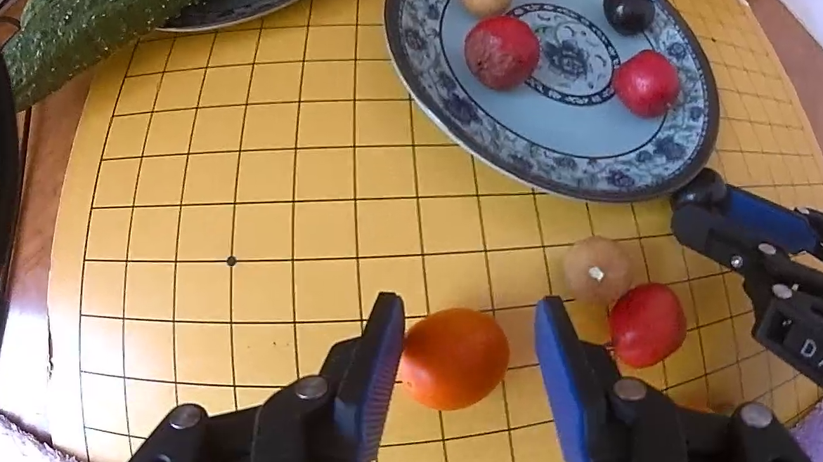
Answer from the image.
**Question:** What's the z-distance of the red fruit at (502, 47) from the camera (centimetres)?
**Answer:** Roughly 16.2 cm.

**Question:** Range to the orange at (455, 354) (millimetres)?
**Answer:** 117 mm.

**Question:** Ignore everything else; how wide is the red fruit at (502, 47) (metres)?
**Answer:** 0.030 m

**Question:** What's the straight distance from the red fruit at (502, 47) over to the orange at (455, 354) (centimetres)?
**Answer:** I get 11.4 cm.

